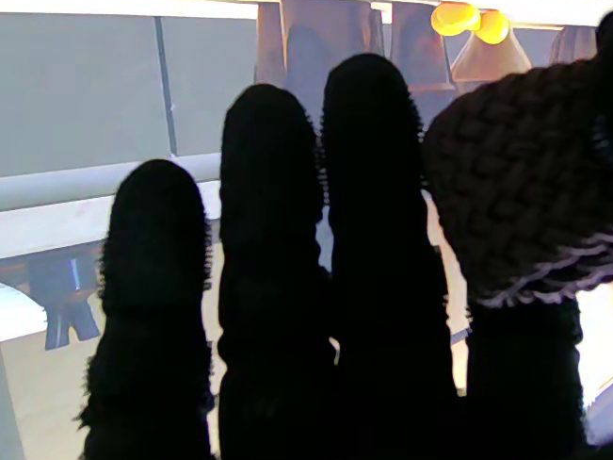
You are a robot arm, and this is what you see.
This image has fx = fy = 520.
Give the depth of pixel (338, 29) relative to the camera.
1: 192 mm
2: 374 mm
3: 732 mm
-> 2
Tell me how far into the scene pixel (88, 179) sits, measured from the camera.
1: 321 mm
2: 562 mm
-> 1
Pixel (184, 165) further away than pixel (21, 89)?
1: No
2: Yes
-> 2
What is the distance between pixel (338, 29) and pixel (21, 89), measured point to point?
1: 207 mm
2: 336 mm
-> 1
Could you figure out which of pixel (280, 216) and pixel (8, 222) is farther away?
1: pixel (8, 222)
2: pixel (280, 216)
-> 1
